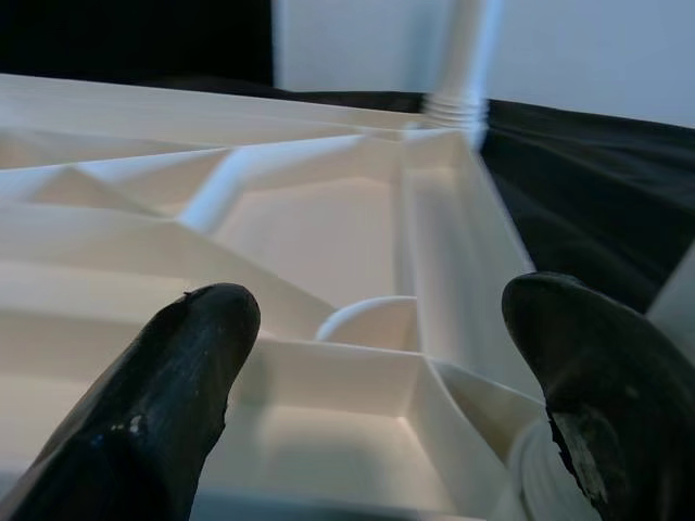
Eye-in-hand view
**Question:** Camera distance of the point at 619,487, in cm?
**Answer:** 6.5

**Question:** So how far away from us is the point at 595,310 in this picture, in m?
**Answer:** 0.076

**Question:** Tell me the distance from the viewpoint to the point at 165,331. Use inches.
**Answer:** 2.8

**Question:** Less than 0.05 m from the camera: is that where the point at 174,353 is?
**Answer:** no

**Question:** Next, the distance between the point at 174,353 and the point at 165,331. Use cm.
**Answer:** 0.6

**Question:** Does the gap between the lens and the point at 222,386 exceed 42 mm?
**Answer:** yes

